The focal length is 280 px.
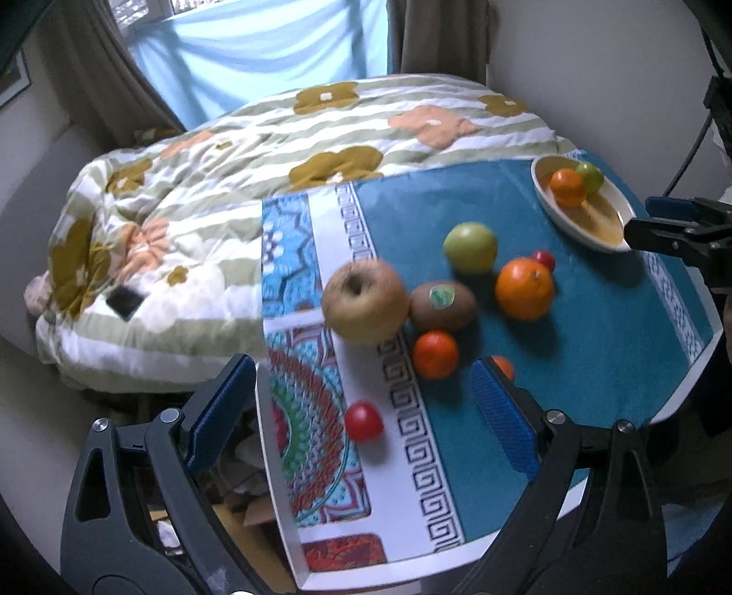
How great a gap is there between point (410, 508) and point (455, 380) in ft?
0.392

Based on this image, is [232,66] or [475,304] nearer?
[475,304]

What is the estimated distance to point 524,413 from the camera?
2.76 inches

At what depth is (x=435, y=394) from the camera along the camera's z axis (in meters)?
0.222

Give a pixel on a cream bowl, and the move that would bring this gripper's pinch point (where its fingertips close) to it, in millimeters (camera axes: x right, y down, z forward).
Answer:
[538, 170], offset (262, -199, 210)

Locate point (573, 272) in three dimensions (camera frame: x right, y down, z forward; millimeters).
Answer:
(252, -9, 271)

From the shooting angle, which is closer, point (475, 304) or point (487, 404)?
point (487, 404)

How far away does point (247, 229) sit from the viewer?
612 mm

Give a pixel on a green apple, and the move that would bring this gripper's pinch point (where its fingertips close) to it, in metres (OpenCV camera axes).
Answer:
(469,247), offset (0.099, -0.066, 0.120)

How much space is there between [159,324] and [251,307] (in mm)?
225

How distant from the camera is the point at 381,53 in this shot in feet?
3.862

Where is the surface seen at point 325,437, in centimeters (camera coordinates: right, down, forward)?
(-3.2, 13.1, 20.8)

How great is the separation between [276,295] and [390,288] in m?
0.133

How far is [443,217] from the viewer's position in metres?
0.329

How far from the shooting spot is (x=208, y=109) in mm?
1141

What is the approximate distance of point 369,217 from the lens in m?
0.337

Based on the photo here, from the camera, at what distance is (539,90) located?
87.2cm

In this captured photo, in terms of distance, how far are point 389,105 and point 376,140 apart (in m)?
0.266

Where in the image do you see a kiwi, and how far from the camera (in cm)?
[441, 305], 22.6 cm

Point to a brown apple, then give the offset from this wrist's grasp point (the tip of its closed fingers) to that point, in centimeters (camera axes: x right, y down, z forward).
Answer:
(364, 302), offset (0.1, -1.9, 7.7)

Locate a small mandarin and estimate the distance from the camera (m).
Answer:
[433,354], 0.212 m

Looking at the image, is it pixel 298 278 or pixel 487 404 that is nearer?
pixel 487 404
